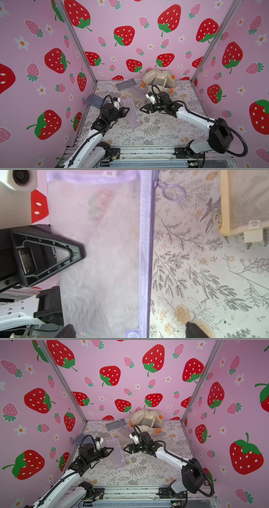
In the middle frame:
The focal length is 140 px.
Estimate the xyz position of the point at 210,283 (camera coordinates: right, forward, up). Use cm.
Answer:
(13.1, 25.1, -4.8)

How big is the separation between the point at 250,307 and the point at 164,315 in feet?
0.46

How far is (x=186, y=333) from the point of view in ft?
0.33

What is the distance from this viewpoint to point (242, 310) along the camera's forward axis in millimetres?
213

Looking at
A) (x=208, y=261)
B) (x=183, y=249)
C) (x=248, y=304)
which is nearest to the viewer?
(x=248, y=304)

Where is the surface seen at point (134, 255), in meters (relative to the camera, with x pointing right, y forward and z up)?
(0.000, 0.135, -0.001)

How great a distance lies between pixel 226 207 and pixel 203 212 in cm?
4.1

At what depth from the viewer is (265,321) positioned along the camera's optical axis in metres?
0.19

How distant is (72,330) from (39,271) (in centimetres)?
7.6

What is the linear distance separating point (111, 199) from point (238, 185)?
26.0 cm

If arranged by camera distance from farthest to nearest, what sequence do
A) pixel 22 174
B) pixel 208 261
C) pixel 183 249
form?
pixel 183 249, pixel 208 261, pixel 22 174

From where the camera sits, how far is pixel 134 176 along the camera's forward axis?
12.3cm

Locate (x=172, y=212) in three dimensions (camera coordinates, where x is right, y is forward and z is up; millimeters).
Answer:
(92, 349, 94)

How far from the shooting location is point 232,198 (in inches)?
10.44

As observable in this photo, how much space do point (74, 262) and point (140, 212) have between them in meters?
0.08

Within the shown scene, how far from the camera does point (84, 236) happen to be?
13.8 cm

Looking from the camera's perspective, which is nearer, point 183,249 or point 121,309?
point 121,309

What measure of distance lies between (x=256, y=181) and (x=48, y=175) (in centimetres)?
31.4

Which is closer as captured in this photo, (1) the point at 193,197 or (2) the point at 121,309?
(2) the point at 121,309

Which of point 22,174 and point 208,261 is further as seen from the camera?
point 208,261

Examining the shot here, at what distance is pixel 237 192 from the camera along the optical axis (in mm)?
262

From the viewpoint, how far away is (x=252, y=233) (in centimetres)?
22.4

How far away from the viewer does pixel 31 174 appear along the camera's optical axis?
0.399 feet
